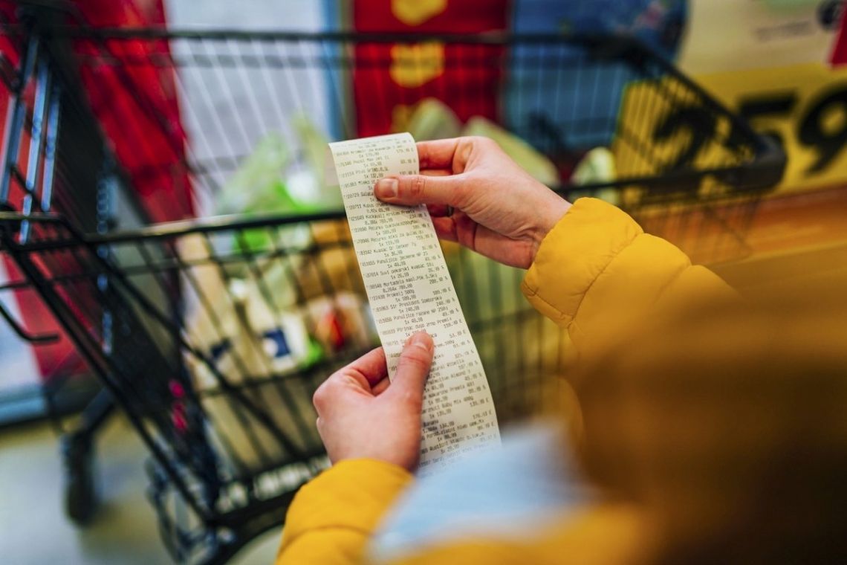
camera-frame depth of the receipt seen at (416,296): 24 inches.
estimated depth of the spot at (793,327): 15 inches.
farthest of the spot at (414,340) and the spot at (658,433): The spot at (414,340).
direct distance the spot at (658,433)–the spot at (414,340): 10 inches.
